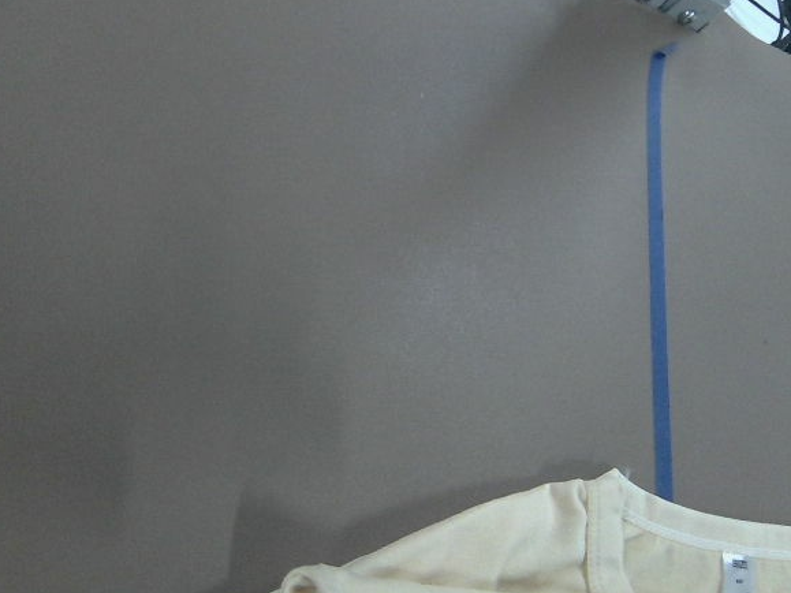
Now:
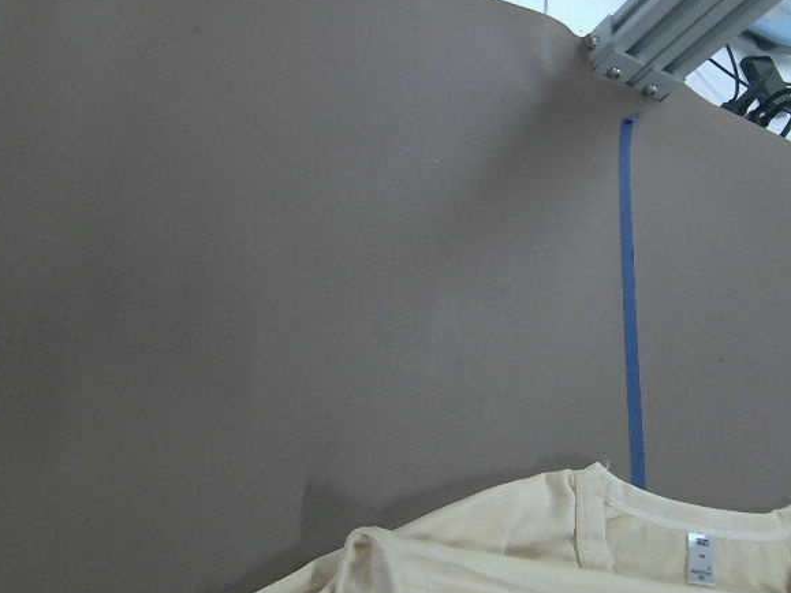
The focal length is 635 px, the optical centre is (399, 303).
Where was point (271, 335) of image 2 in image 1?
[199, 311]
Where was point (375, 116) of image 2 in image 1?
[345, 37]
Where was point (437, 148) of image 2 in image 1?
[424, 79]
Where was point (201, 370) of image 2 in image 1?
[102, 357]
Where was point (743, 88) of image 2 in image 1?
[786, 31]
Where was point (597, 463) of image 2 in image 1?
[615, 471]
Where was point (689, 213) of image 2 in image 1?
[729, 167]
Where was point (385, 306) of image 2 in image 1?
[352, 275]
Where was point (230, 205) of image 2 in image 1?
[150, 144]
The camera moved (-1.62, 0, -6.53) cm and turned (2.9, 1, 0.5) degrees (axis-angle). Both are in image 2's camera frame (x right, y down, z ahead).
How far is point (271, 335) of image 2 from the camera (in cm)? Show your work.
Same point in image 1: (199, 311)
Lens distortion: small
Without the rotation = (199, 311) rotated by (-2.9, -1, -0.5) degrees = (187, 345)
Shift in x = 187 - 271 = -84 px
Pixels from centre = 187 - 399 = -212 px
Depth = (focal length * move right - pixels from centre * move ahead) / shift = (635 * (-1.62) - (-212) * (-6.53)) / (-84) = (-1028.7 - 1384.36) / (-84) = -2413.06 / (-84) = 28.7 cm
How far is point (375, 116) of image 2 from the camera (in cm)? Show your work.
Same point in image 1: (345, 37)
Lens distortion: small
Without the rotation = (345, 37) rotated by (-2.9, -1, -0.5) degrees = (333, 74)
Shift in x = 333 - 375 = -42 px
Pixels from centre = 333 - 399 = -66 px
Depth = (focal length * move right - pixels from centre * move ahead) / shift = (635 * (-1.62) - (-66) * (-6.53)) / (-42) = (-1028.7 - 430.98) / (-42) = -1459.68 / (-42) = 34.8 cm
